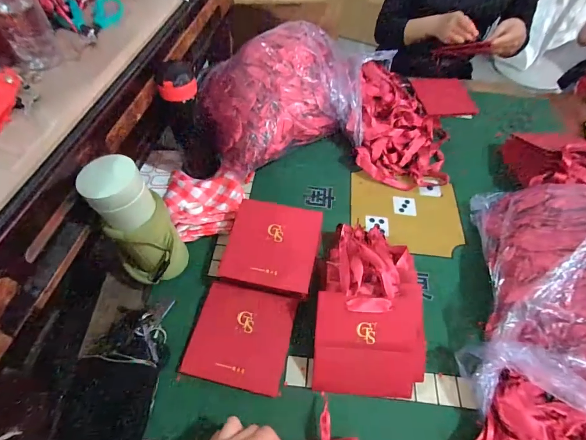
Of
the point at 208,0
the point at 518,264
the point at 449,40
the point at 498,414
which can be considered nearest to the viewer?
the point at 498,414

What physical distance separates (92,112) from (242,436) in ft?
1.373

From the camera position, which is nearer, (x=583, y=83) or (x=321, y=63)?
(x=321, y=63)

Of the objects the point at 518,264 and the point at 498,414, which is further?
the point at 518,264

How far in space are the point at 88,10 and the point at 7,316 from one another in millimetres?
454

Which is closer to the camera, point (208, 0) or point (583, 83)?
point (208, 0)

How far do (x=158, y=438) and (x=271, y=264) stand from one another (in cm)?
26.9

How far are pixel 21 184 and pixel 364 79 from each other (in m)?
0.643

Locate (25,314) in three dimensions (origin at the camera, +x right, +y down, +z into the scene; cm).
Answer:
(-28.5, 10.1, 35.4)

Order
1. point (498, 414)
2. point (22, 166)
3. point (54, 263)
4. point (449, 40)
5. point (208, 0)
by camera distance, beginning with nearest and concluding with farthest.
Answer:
point (22, 166) → point (54, 263) → point (498, 414) → point (208, 0) → point (449, 40)

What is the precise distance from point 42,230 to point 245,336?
287 millimetres

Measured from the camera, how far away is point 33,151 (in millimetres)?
357

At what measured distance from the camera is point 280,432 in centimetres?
43.6

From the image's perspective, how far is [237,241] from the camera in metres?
0.530

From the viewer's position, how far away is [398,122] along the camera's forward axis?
0.722 meters

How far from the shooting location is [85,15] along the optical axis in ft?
1.644

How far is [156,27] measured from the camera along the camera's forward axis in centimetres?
52.2

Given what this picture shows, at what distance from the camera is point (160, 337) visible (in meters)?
0.491

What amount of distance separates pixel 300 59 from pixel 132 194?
1.432 feet

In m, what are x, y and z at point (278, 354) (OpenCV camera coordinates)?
(-0.020, 0.193, 0.477)

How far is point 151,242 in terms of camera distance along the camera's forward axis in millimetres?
453

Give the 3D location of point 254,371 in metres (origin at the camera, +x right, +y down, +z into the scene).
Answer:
(-0.054, 0.211, 0.464)

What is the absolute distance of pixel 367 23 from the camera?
101.7 centimetres
